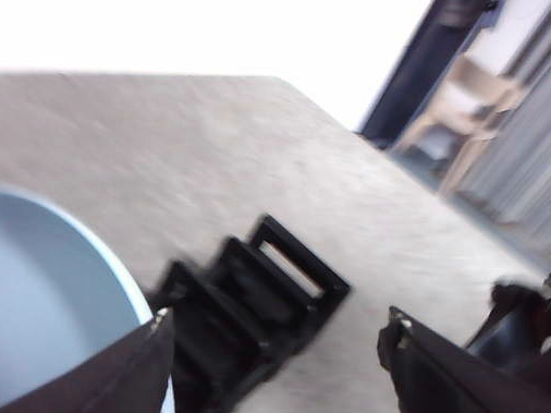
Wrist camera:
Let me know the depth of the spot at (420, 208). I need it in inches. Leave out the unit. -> 36.1
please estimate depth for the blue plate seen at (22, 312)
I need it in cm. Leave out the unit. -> 25.8
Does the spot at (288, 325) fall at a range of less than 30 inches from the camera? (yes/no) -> Yes.
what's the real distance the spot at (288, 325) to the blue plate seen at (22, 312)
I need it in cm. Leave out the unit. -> 25.6
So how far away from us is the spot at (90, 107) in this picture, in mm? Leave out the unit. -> 686
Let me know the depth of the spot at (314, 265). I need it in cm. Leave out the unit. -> 48.1
